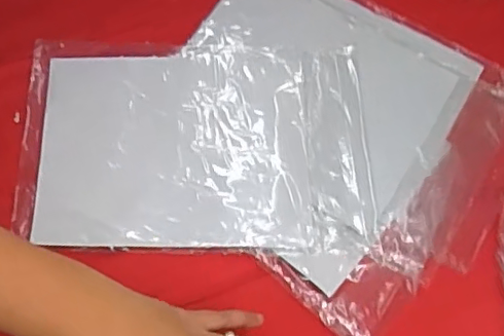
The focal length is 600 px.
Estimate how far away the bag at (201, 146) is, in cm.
58.1
